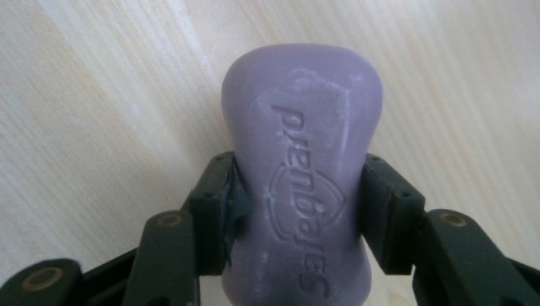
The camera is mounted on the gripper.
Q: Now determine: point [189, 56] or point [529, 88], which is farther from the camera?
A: point [529, 88]
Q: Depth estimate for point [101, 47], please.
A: approx. 11.9 cm
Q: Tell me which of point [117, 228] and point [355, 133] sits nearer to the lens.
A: point [355, 133]
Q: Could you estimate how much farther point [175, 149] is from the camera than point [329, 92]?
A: approx. 6.2 cm
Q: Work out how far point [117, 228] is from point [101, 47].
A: approx. 7.9 cm
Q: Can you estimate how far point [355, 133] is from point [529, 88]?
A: approx. 23.5 cm
